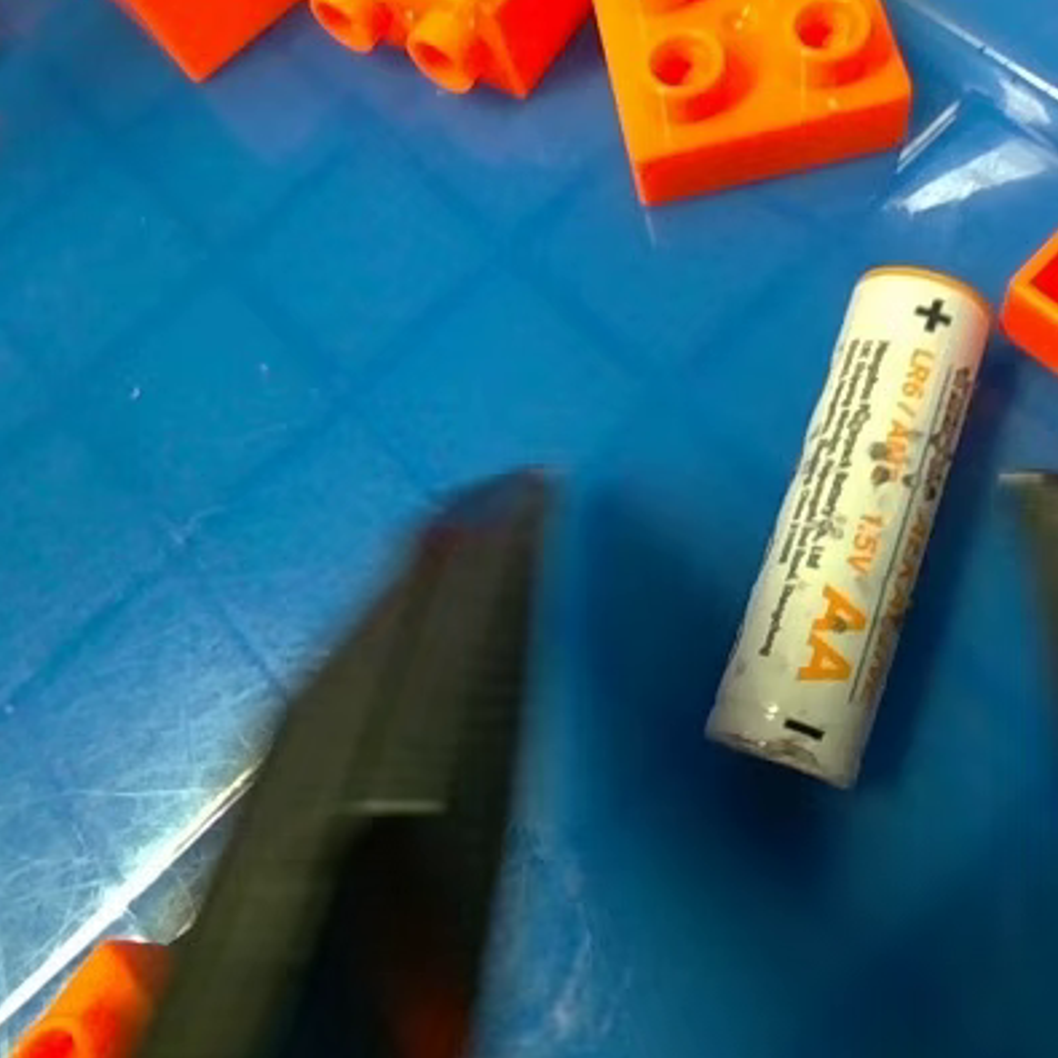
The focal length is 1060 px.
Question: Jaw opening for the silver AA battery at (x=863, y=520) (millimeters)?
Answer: 14

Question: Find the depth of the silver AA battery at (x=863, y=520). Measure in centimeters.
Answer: 10.0

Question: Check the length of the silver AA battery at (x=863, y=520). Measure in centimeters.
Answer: 5.1

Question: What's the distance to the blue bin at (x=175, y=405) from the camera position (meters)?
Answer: 0.128

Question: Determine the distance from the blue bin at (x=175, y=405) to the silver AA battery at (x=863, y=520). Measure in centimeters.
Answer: 8.3

